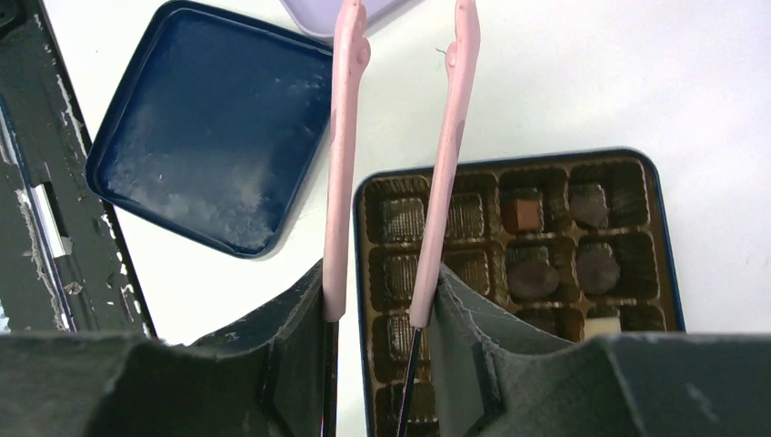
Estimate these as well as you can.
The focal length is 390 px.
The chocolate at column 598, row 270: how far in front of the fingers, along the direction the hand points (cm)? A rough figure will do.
6
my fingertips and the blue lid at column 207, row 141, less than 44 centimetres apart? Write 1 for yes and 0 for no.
1
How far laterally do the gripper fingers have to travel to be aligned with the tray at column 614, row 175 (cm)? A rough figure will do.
15 right
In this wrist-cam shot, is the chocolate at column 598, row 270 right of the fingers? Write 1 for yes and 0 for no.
1
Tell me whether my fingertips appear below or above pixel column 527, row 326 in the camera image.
above
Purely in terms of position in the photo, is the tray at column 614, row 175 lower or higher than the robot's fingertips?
higher
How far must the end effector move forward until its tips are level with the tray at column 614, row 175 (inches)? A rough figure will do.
4
